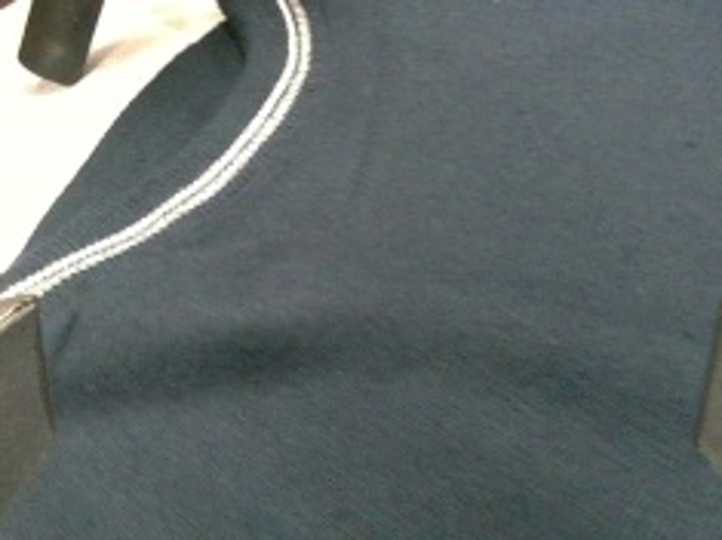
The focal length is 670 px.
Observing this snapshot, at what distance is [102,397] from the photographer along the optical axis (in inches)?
6.27

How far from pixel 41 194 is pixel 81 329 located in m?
0.068

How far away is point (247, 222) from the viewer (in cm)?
19.1

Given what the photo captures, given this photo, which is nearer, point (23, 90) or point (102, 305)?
point (102, 305)

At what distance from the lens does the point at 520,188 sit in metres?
0.192

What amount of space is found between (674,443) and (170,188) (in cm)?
14.5

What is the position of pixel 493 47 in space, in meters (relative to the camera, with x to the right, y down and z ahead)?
(0.045, -0.076, 0.232)

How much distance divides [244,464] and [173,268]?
0.060 metres

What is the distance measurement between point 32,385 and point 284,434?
0.246 ft

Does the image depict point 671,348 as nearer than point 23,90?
Yes

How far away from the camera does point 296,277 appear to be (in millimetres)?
179

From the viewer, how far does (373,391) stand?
0.157m

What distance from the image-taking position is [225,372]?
6.34 inches

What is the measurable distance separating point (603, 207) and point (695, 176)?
28 mm

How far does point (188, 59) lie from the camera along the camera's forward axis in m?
0.239

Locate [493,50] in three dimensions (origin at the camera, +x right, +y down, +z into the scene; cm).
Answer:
(4.4, -7.5, 23.1)

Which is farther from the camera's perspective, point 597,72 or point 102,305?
point 597,72

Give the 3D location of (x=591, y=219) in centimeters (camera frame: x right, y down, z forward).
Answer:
(6.1, -1.4, 18.4)

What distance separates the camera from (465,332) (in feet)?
0.543

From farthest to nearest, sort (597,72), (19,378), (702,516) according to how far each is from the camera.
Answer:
1. (597,72)
2. (702,516)
3. (19,378)

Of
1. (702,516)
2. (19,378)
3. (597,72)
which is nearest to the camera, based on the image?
(19,378)

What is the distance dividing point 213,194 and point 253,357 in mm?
54

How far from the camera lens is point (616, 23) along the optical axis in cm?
23.5
